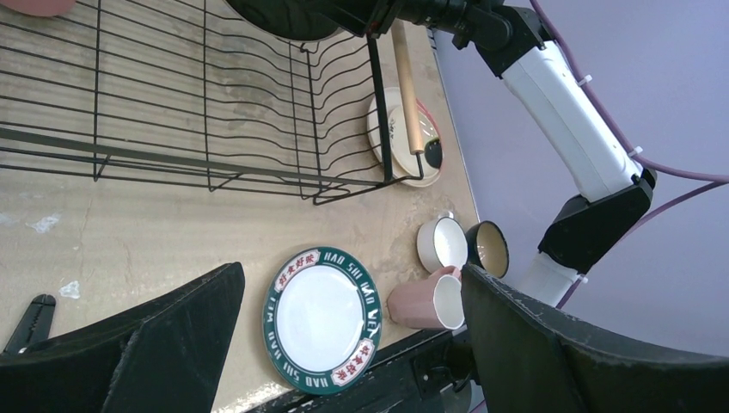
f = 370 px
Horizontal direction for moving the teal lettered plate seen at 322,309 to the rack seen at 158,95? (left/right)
left
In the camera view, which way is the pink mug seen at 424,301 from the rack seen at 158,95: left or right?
right
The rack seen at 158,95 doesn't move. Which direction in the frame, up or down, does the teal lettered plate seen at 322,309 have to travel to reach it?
up
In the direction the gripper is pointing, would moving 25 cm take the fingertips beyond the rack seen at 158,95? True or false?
false
